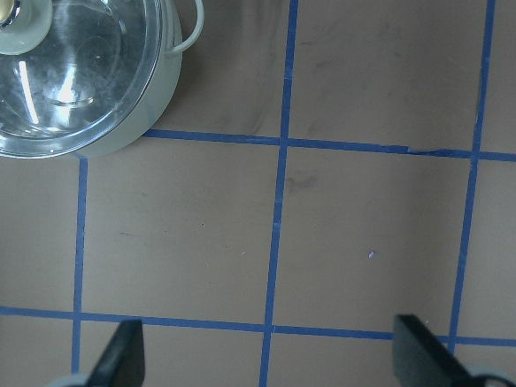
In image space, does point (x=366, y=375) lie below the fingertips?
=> yes
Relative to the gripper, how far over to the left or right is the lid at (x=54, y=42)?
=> 18 cm left
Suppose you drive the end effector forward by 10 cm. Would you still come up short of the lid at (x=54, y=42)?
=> yes
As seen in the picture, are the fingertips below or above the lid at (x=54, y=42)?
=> below
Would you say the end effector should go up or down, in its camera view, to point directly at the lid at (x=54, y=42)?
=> up
